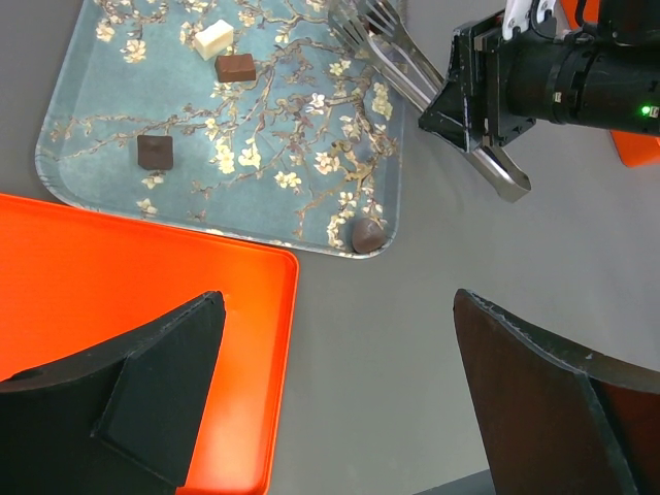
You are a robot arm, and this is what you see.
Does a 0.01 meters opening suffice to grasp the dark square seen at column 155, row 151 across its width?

no

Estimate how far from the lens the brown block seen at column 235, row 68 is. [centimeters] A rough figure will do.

Roughly 37 centimeters.

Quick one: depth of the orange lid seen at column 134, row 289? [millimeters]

315 millimeters, roughly.

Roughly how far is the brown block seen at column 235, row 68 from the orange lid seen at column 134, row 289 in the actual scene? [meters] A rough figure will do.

0.22 meters

